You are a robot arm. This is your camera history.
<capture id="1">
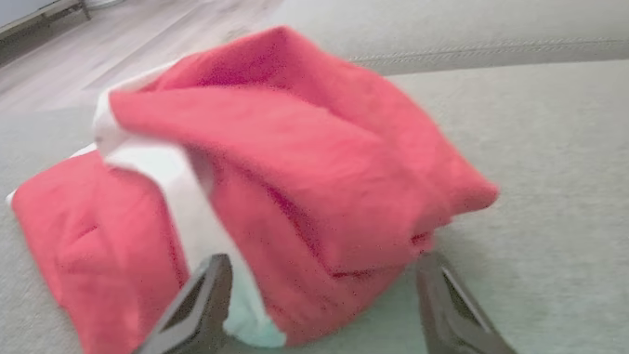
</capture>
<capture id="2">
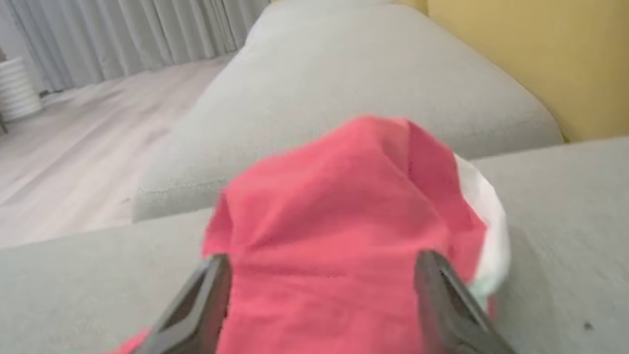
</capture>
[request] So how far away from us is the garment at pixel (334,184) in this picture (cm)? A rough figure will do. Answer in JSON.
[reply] {"value_cm": 18}
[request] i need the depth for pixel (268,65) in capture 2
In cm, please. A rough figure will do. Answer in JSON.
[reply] {"value_cm": 92}
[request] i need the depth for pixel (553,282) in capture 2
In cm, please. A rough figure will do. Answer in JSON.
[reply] {"value_cm": 22}
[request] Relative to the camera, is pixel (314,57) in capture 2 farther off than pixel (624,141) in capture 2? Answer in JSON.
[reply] {"value": true}
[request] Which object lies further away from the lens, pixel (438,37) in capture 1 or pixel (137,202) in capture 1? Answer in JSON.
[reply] {"value": "pixel (438,37) in capture 1"}
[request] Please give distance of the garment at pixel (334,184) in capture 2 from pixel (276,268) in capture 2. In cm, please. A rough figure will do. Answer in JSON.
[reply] {"value_cm": 4}
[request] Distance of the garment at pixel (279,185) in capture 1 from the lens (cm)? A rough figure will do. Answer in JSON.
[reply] {"value_cm": 14}
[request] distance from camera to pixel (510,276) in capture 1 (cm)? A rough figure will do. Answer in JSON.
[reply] {"value_cm": 17}
